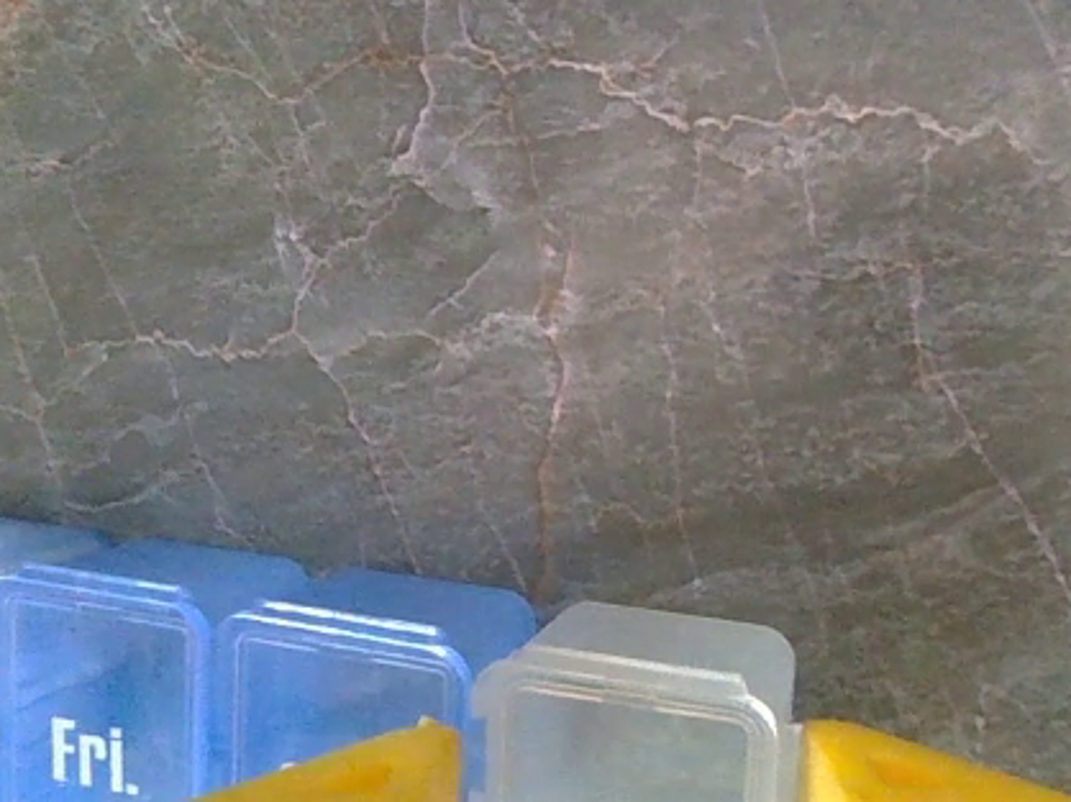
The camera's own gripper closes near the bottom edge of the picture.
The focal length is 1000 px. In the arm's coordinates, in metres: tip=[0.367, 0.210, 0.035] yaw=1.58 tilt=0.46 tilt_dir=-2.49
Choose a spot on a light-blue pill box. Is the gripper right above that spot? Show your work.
Light-blue pill box: at (326, 672)
Going straight down, the gripper lands at: (634, 770)
Gap right in the picture ≈ -0.032 m
Gap up in the picture ≈ 0.006 m
Picture right, in the arm's axes = (cos(yaw), sin(yaw)) = (cos(1.58), sin(1.58)) = (-0.009, 1.000)
Picture up, in the arm's axes = (-sin(yaw), cos(yaw)) = (-1.000, -0.009)
Move = gap right × picture right + gap up × picture up = -0.032 × (-0.009, 1.000) + 0.006 × (-1.000, -0.009) = (-0.006, -0.032) m
Target = tip + move = (0.367, 0.210) + (-0.006, -0.032) = (0.361, 0.178) m
Distance to move = √((-0.006)² + (-0.032)²) = 0.033 m
Lined up (within 0.02 m)? 0.033 ≥ 0.02, so no
